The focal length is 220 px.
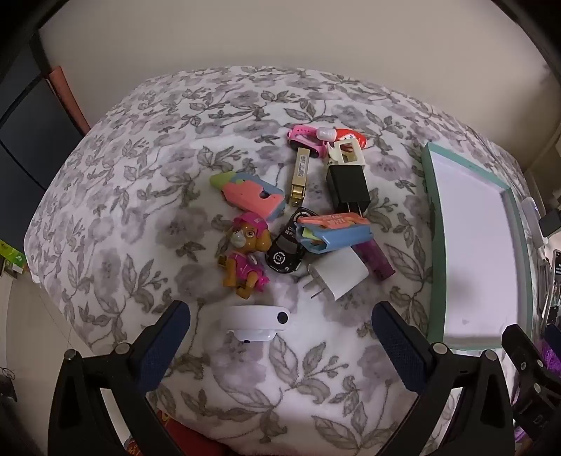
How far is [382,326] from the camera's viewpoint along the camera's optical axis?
90mm

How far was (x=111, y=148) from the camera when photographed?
0.338 meters

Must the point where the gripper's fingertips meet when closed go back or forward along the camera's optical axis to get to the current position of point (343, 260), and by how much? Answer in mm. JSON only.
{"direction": "forward", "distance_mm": 62}

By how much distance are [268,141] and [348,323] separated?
264 millimetres

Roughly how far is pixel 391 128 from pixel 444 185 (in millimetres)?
138

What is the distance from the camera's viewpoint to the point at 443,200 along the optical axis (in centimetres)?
24.4

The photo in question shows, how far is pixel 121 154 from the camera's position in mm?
321

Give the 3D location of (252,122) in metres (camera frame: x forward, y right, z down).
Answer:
(0.320, -0.045, -0.199)

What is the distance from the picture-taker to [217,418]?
0.155 m

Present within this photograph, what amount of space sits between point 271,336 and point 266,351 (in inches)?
0.65

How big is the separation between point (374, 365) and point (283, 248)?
152mm

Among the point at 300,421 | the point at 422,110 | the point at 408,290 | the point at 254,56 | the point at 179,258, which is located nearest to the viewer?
the point at 300,421

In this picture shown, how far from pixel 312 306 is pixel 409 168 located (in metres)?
0.250

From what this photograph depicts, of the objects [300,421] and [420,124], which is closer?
[300,421]

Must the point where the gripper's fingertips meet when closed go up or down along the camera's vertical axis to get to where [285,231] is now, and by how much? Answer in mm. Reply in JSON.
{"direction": "up", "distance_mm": 44}

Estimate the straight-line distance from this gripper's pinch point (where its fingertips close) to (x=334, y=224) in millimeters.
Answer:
88

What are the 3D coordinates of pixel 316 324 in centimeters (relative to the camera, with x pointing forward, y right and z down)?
(19.5, 3.5, 8.0)

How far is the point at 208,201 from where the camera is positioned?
0.844 feet

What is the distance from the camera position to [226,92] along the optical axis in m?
0.377

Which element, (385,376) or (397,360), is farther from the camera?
(385,376)

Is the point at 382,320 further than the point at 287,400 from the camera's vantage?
No

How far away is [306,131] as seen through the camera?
0.972 feet

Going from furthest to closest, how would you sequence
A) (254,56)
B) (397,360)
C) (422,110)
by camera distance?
1. (254,56)
2. (422,110)
3. (397,360)

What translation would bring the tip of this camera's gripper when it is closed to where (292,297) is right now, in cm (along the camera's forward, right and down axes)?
(7.7, 1.3, 2.1)

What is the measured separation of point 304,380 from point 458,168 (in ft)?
1.303

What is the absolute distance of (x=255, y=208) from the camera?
0.749 ft

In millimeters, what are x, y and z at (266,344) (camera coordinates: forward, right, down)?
(189, -12, 98)
